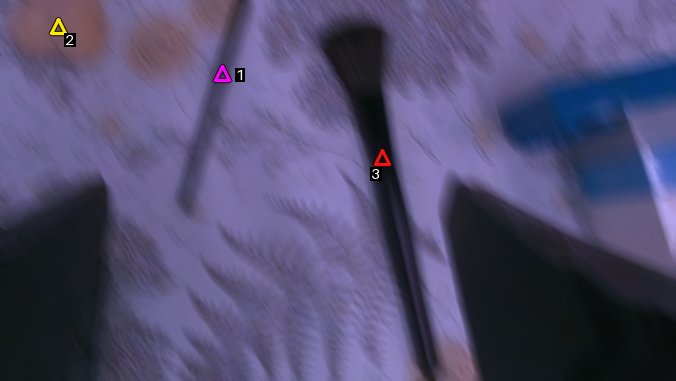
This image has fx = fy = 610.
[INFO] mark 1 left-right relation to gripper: left
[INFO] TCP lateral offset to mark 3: 5.6 cm right
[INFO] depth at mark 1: 34.4 cm
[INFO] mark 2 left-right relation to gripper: left
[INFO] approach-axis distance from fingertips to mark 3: 11.2 cm
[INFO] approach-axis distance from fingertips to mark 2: 15.8 cm
